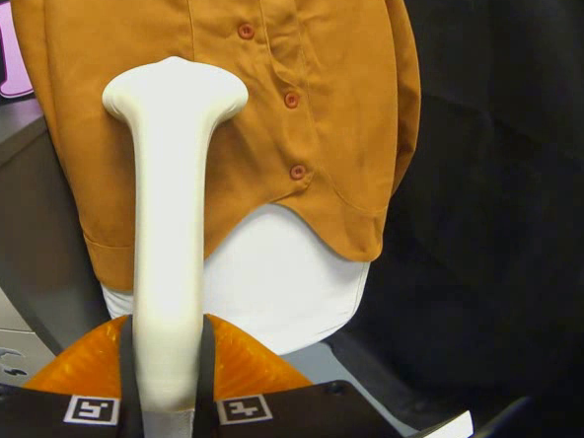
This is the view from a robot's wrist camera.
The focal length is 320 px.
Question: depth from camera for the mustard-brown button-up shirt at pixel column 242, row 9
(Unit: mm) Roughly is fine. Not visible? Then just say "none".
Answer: approximately 244 millimetres

